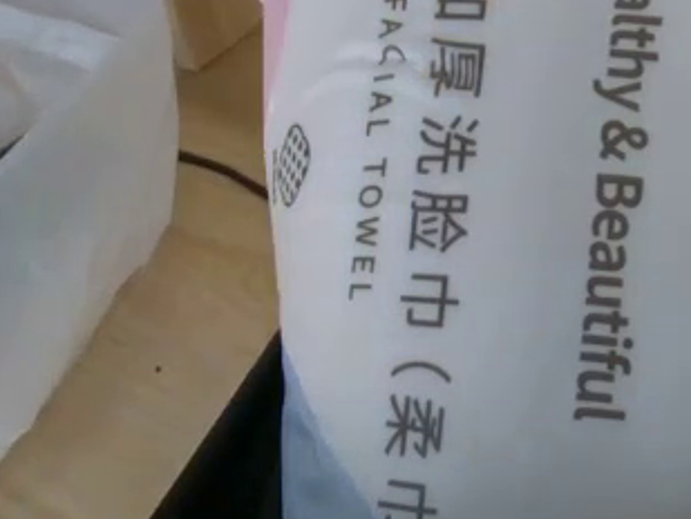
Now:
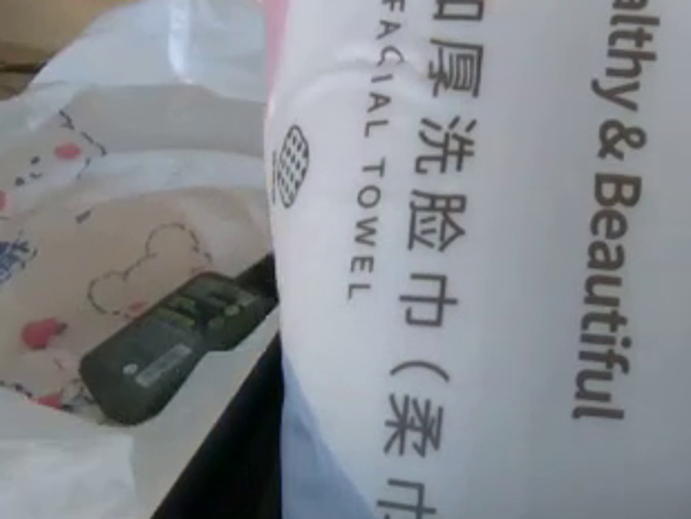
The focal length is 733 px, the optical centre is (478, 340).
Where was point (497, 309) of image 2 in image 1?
moved
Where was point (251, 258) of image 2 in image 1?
[16, 130]
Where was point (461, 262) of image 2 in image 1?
moved
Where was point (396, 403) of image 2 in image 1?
moved
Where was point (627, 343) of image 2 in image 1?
moved
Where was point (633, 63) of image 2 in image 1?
moved
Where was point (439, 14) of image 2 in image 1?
moved
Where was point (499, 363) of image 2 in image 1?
moved
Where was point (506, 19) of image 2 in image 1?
moved
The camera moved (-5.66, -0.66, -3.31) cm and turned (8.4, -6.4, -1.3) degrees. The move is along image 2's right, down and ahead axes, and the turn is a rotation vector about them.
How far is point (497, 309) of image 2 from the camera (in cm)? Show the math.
Match in image 1: it moved, so can't triangulate
Depth ~ 7.7 cm
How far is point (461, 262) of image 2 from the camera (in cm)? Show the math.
Match in image 1: it moved, so can't triangulate
Depth ~ 7.8 cm
